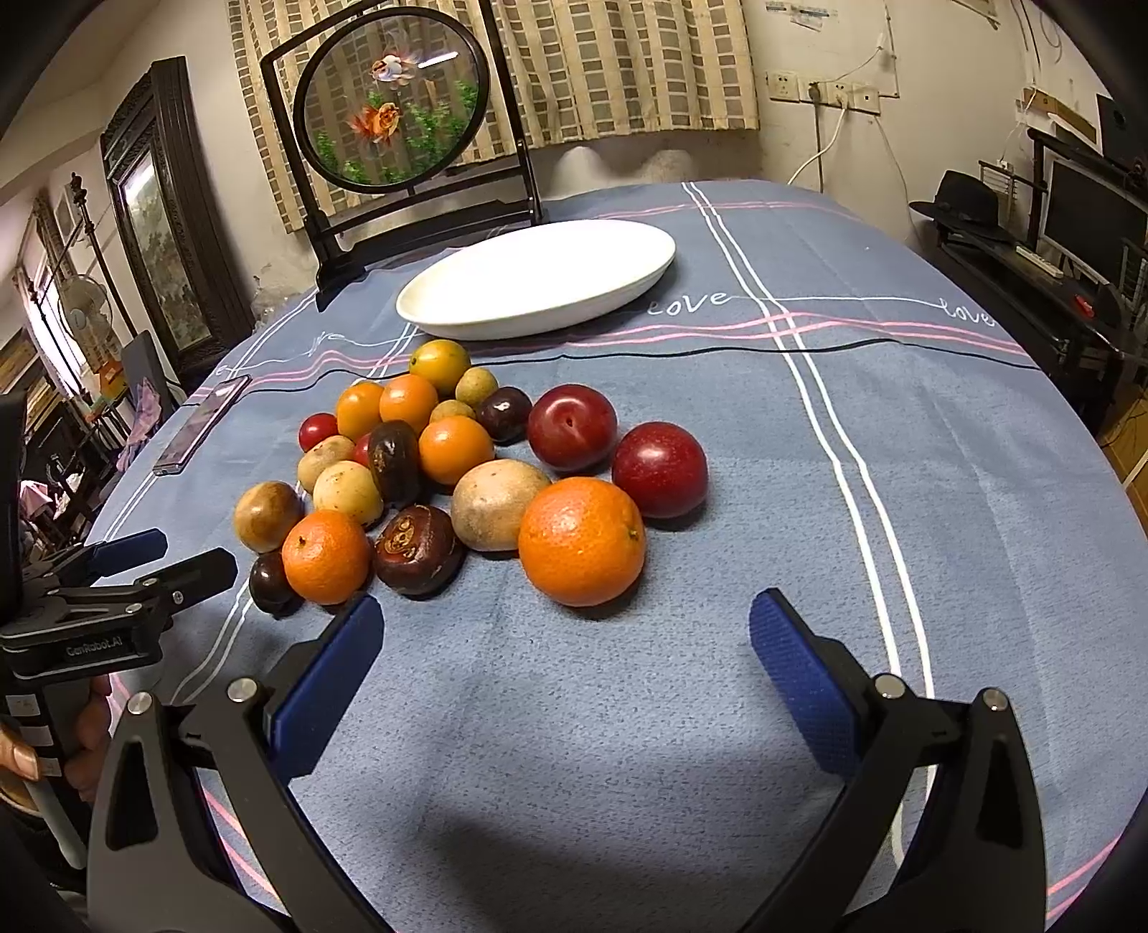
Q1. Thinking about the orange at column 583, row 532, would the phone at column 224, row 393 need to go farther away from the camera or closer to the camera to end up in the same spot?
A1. closer

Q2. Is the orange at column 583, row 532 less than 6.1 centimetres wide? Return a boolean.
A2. true

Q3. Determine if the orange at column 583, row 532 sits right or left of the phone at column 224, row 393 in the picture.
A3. right

